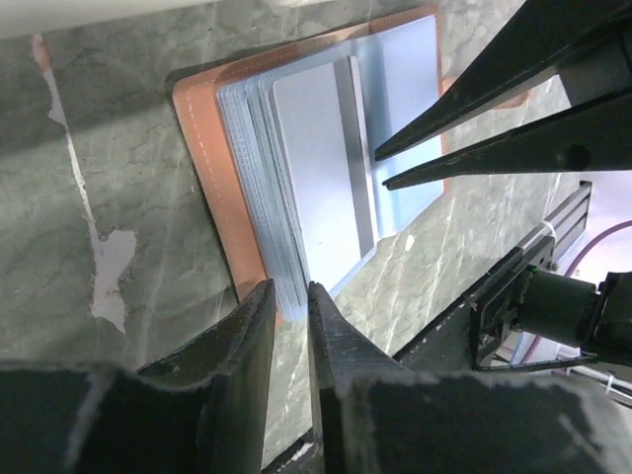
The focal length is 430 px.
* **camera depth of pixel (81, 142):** 0.115 m
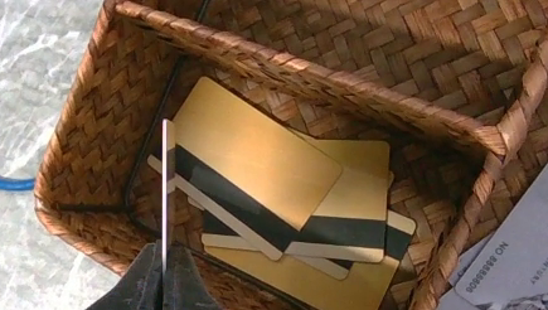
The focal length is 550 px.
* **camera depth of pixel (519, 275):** 0.235 m
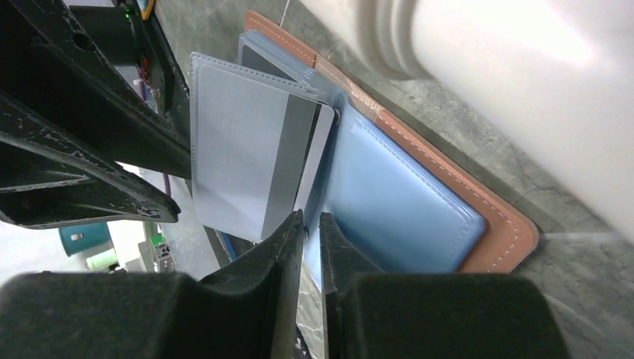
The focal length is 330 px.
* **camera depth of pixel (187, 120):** 0.317 m
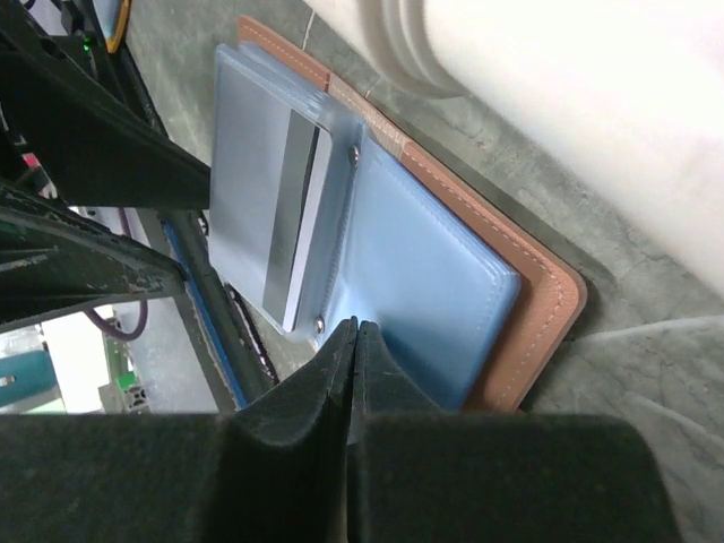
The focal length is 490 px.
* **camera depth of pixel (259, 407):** 0.082 m
